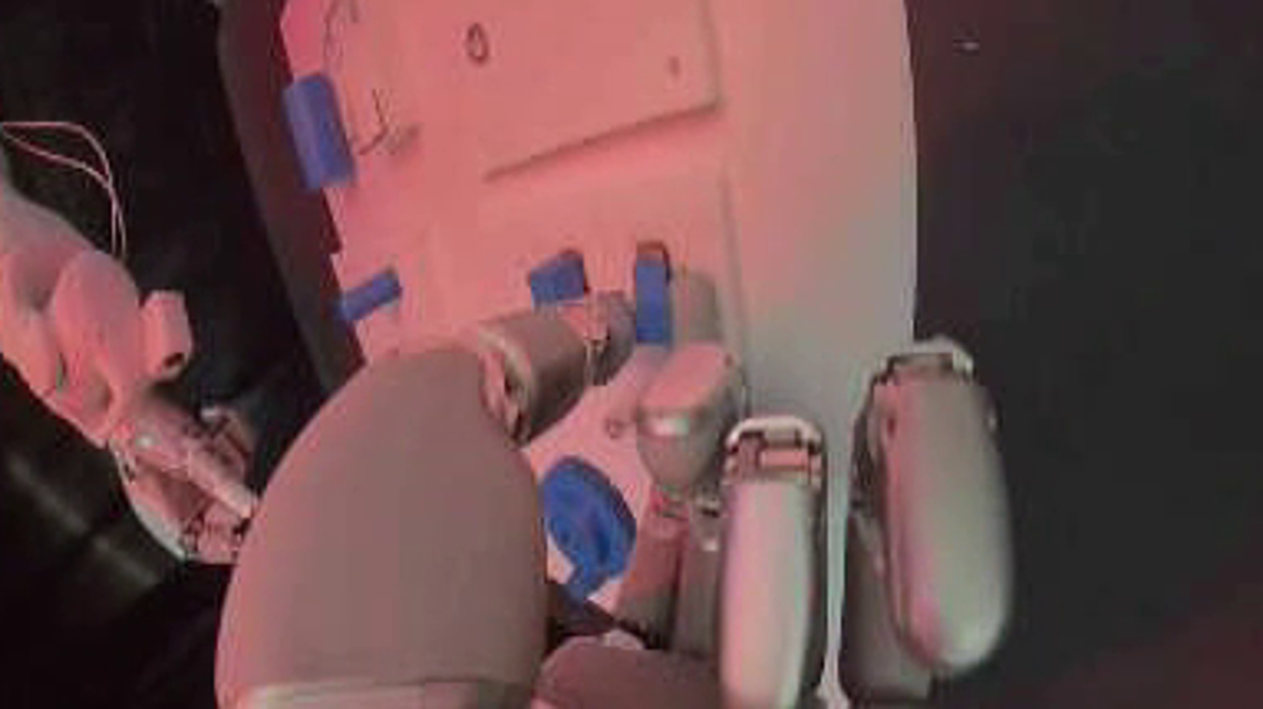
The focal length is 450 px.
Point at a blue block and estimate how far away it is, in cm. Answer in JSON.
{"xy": [311, 103], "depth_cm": 22.5}
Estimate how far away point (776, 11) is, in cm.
9.3
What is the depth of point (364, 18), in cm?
17.0
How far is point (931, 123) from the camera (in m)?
0.082
